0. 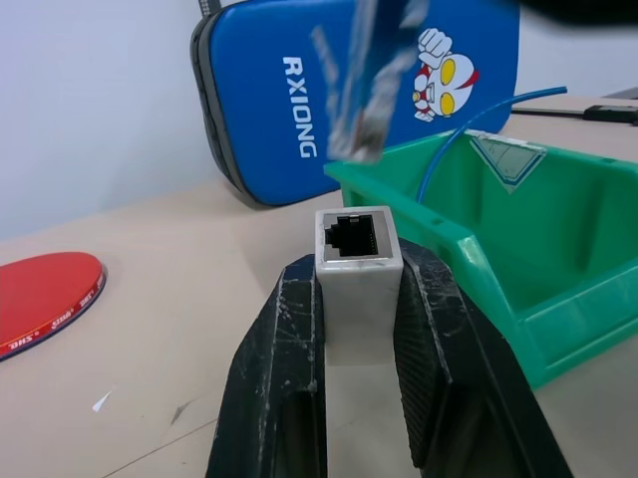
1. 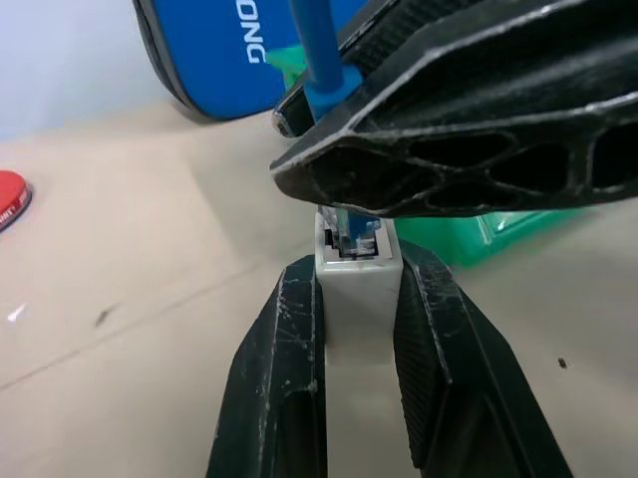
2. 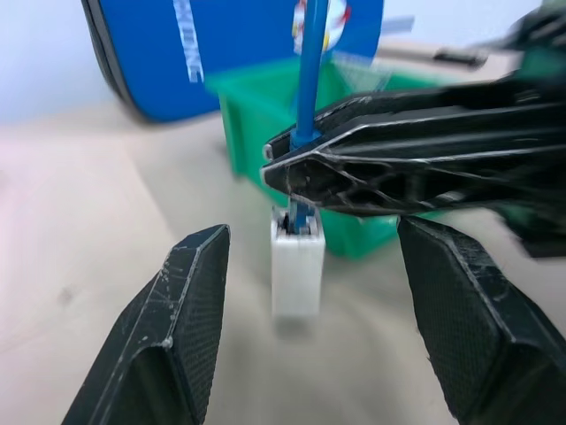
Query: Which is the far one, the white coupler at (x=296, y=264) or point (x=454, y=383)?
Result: The white coupler at (x=296, y=264)
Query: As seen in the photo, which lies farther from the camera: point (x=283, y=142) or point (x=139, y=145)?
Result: Point (x=139, y=145)
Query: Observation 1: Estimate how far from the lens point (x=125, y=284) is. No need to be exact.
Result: 8 inches
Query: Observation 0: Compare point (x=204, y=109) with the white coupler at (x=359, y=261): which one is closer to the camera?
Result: The white coupler at (x=359, y=261)
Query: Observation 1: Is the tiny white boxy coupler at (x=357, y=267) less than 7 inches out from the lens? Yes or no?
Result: Yes
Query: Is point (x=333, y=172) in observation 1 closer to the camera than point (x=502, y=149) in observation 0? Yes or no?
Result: Yes
